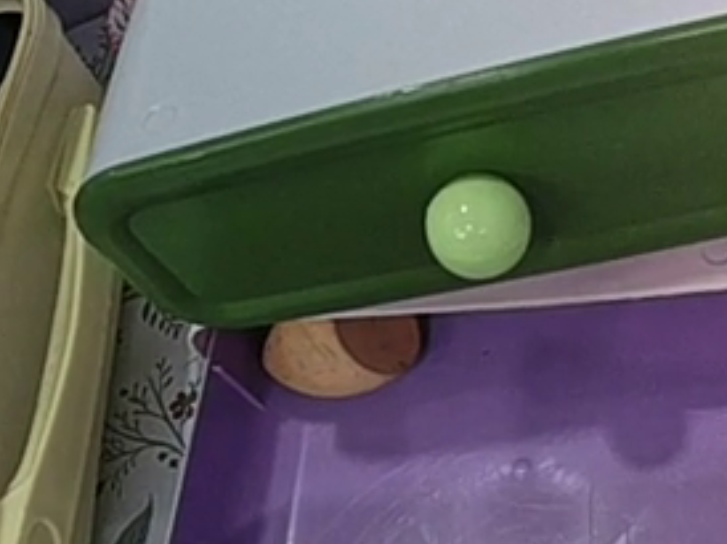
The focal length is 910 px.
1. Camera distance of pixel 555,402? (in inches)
11.6 in
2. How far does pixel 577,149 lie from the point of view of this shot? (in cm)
19.2 cm
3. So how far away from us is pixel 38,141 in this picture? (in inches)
12.8 in
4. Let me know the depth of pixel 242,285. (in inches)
9.4 in
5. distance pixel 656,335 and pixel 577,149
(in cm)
12.2 cm
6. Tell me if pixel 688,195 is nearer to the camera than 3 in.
Nope
